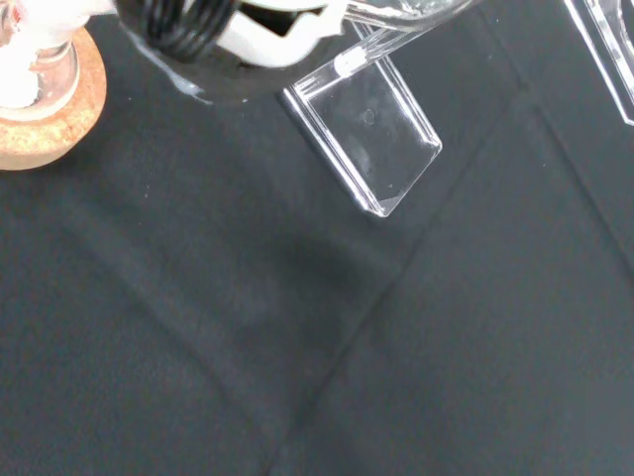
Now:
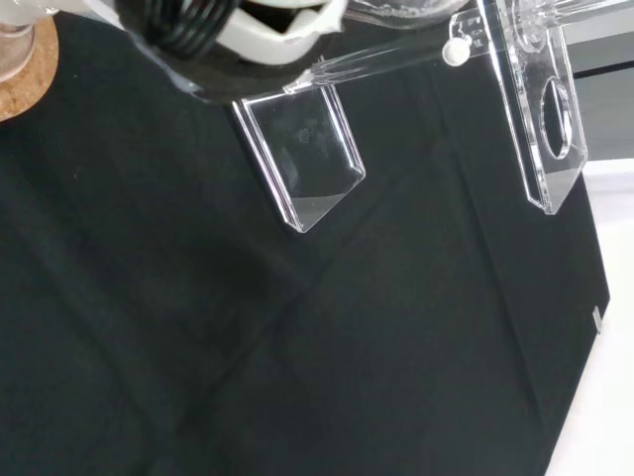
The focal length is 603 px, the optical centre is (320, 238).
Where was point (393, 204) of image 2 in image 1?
[479, 172]
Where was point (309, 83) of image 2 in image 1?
[363, 61]
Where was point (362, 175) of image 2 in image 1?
[438, 147]
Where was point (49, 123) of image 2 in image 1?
[111, 147]
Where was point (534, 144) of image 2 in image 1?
[620, 59]
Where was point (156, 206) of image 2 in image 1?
[229, 213]
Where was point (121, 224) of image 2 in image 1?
[198, 236]
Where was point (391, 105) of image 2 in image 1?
[457, 69]
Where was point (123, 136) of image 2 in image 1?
[185, 148]
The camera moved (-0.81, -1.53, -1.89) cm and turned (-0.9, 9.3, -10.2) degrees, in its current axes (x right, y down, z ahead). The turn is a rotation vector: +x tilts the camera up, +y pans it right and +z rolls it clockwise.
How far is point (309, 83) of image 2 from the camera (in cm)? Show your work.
Same point in image 1: (363, 61)
Lens distortion: small
Corrected for the turn = (363, 61) rotated by (0.9, -9.3, 10.2) degrees = (297, 53)
Parallax in y = 53 - 83 = -30 px
Pixels from centre = 53 - 238 = -185 px
Depth = (focal length * move down - pixels from centre * move ahead) / parallax = (603 * (-1.53) - (-185) * (-1.89)) / (-30) = (-922.59 - 349.65) / (-30) = -1272.24 / (-30) = 42.4 cm
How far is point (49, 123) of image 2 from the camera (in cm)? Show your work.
Same point in image 1: (111, 147)
Lens distortion: small
Corrected for the turn = (111, 147) rotated by (0.9, -9.3, 10.2) degrees = (16, 83)
Parallax in y = 83 - 123 = -40 px
Pixels from centre = 83 - 238 = -155 px
Depth = (focal length * move down - pixels from centre * move ahead) / parallax = (603 * (-1.53) - (-155) * (-1.89)) / (-40) = (-922.59 - 292.95) / (-40) = -1215.54 / (-40) = 30.4 cm
